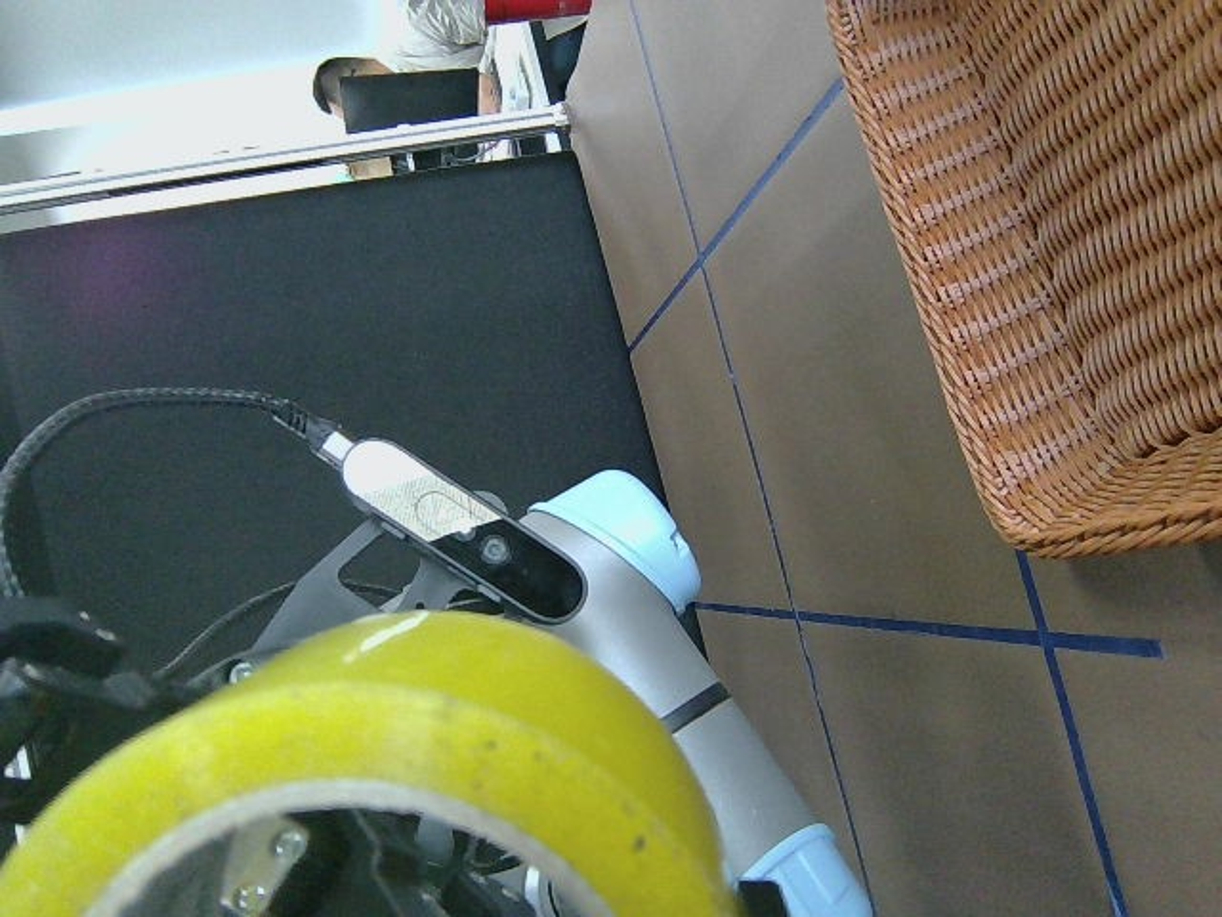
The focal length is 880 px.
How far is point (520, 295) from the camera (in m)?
1.38
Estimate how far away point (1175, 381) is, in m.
0.40
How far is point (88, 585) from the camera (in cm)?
120.9
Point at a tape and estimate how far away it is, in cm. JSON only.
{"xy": [472, 721], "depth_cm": 10.3}
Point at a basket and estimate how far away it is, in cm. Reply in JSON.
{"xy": [1045, 134], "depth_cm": 44.3}
